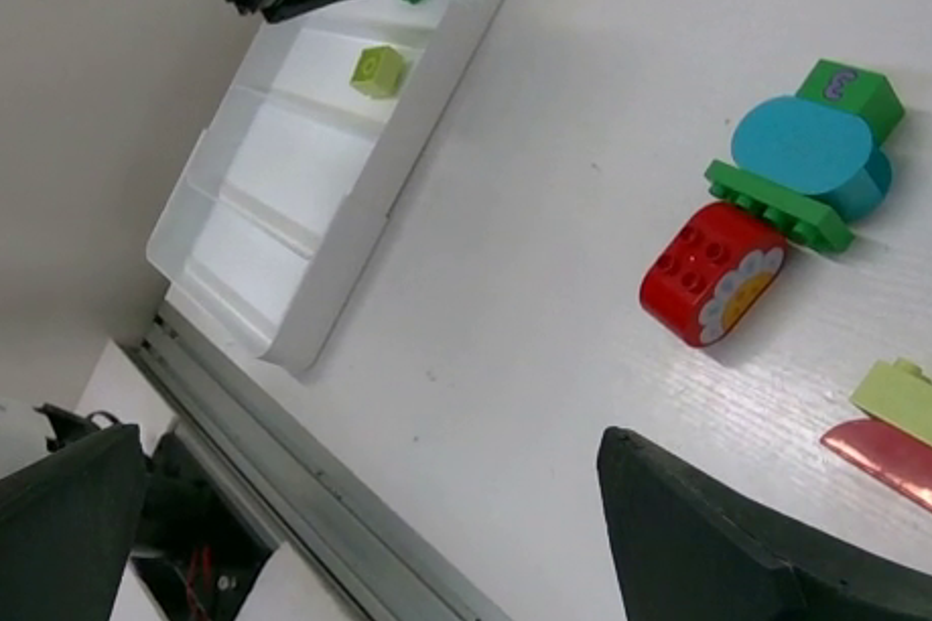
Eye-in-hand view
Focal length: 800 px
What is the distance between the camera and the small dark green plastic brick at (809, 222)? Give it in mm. 330 mm
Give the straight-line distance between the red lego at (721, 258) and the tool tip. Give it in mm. 248 mm
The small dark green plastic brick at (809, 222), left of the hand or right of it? right
